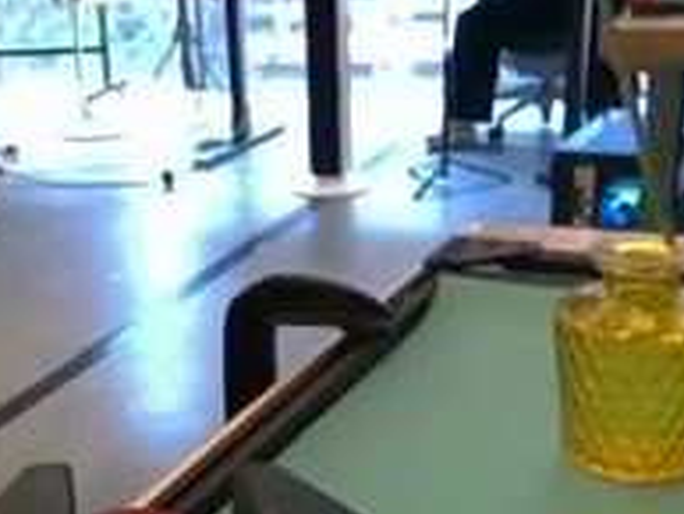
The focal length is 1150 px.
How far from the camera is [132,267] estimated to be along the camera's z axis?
11.594ft

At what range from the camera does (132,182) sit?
4.514 meters

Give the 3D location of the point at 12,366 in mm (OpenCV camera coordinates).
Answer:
(-831, 276, 2811)

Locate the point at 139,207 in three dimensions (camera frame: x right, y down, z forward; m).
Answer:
(-0.742, -0.183, 4.175)

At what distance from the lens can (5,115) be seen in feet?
16.473

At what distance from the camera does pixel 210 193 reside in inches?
169.93

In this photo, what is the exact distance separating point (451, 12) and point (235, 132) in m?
0.988

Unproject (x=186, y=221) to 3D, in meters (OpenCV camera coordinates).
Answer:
(-0.545, -0.123, 3.966)

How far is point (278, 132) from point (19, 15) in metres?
1.286

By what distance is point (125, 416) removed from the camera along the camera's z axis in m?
2.551

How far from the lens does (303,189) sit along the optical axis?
14.243 ft

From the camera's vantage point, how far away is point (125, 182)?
4513mm

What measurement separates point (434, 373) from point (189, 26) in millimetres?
4541

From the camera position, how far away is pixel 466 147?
4.688 m

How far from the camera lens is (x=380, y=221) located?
392.1cm

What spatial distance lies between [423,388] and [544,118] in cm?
435.8
